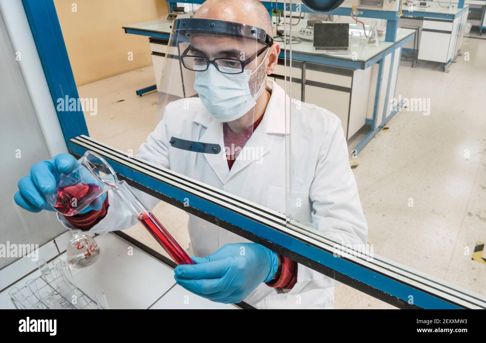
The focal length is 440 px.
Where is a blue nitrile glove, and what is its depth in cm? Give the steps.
Position in the image: (228, 272)
Edges: (179, 284), (278, 261)
Span in the image = √((278 − 179)² + (284 − 261)²) = 102 px
Real span ≈ 17.6 cm
Distance = focal length × real span / span in the image = 440 × 17.6 / 102 = 75.9 cm
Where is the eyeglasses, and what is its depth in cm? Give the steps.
Position in the image: (217, 63)
Edges: (182, 63), (259, 55)
Span in the image = √((259 − 182)² + (63 − 55)²) = 77 px
Real span ≈ 14.7 cm
Distance = focal length × real span / span in the image = 440 × 14.7 / 77 = 84.0 cm
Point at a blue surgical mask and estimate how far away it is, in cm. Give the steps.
Position in the image: (226, 92)
Edges: (194, 84), (254, 99)
Span in the image = √((254 − 194)² + (99 − 84)²) = 62 px
Real span ≈ 12.2 cm
Distance = focal length × real span / span in the image = 440 × 12.2 / 62 = 86.6 cm
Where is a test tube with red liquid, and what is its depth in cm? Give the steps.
Position in the image: (152, 224)
Edges: (118, 184), (187, 263)
Span in the image = √((187 − 118)² + (263 − 184)²) = 105 px
Real span ≈ 18.6 cm
Distance = focal length × real span / span in the image = 440 × 18.6 / 105 = 77.9 cm
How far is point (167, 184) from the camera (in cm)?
87.5
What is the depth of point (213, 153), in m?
0.977
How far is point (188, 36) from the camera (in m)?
0.823
